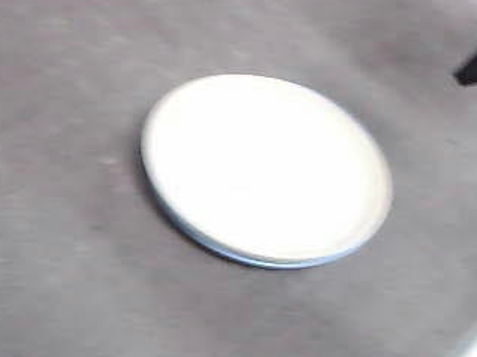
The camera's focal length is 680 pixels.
Q1. Width of the white plate at (262, 169) please.
A: 172.6 centimetres
B: 42.7 centimetres
C: 85.8 centimetres
D: 21.2 centimetres
A1. D: 21.2 centimetres

Q2. How far from the camera would you say the white plate at (262, 169) is?
A: 57.6 centimetres
B: 85.1 centimetres
C: 26.4 centimetres
D: 39.0 centimetres
A2. A: 57.6 centimetres

